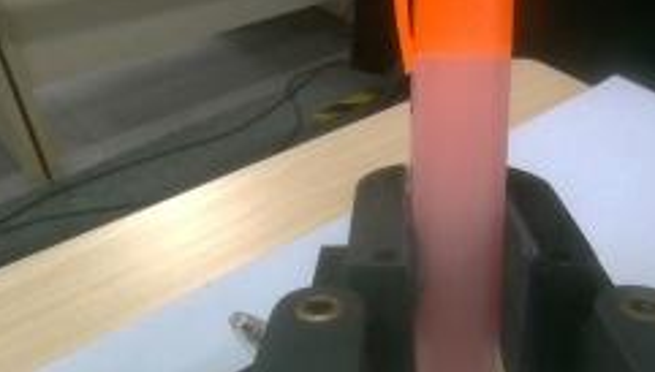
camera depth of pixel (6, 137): 148.2 cm
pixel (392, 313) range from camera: 7.6 cm
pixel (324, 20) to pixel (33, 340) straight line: 200.0 cm
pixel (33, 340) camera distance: 32.5 cm
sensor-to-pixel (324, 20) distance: 219.5 cm
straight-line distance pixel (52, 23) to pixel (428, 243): 138.8 cm
